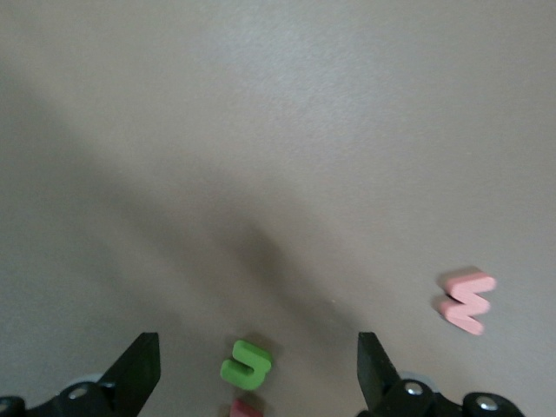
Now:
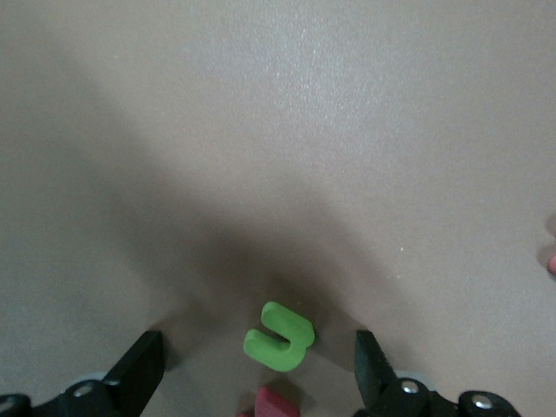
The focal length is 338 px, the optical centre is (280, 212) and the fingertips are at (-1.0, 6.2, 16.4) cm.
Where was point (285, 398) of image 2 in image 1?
[252, 407]
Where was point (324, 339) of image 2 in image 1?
[279, 366]
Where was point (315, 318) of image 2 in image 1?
[272, 351]
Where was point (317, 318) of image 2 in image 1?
[273, 351]
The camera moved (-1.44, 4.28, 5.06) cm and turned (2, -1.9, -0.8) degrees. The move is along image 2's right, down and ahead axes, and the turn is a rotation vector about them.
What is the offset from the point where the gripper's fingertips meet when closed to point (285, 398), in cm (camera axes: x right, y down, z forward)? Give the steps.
Same point in image 1: (252, 407)
Lens distortion: small
Corrected for the turn = (252, 407) rotated by (-2, 1.9, 0.8) degrees = (260, 422)
Shift in x = 260 − 285 = -25 px
Pixels from centre = 260 − 280 = -20 px
Depth = (focal length × move right − pixels from centre × move ahead) ÷ shift = (338 × (-1.44) − (-20) × 5.06) ÷ (-25) = (-486.72 − (-101.2)) ÷ (-25) = -385.52 ÷ (-25) = 15.4 cm
Right of the camera = (x − centre x) × depth ÷ focal length = (285 − 280) × 15.4 ÷ 338 = 0.2 cm
Down from the camera = (y − centre y) × depth ÷ focal length = (398 − 212) × 15.4 ÷ 338 = 8.5 cm
Offset = (right, down, depth) − fingertips = (0.2, 8.5, 15.4) − (-1.0, 6.2, 16.4) = (1.2, 2.3, -1.0) cm
Between the fingers? no
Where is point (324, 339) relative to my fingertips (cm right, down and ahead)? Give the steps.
Same point in image 1: (279, 366)
Lens distortion: small
Corrected for the turn = (279, 366) rotated by (-2, 1.9, 0.8) degrees = (288, 381)
Shift in y = 381 − 339 = 42 px
Pixels from centre = 381 − 212 = 169 px
Depth = (focal length × move down − pixels from centre × move ahead) ÷ shift = (338 × 4.28 − 169 × 5.06) ÷ 42 = (1446.64 − 855.14) ÷ 42 = 591.5 ÷ 42 = 14.1 cm
Right of the camera = (x − centre x) × depth ÷ focal length = (324 − 280) × 14.1 ÷ 338 = 1.8 cm
Down from the camera = (y − centre y) × depth ÷ focal length = (339 − 212) × 14.1 ÷ 338 = 5.3 cm
Offset = (right, down, depth) − fingertips = (1.8, 5.3, 14.1) − (-1.0, 6.2, 16.4) = (2.8, -0.9, -2.3) cm
Between the fingers? maybe
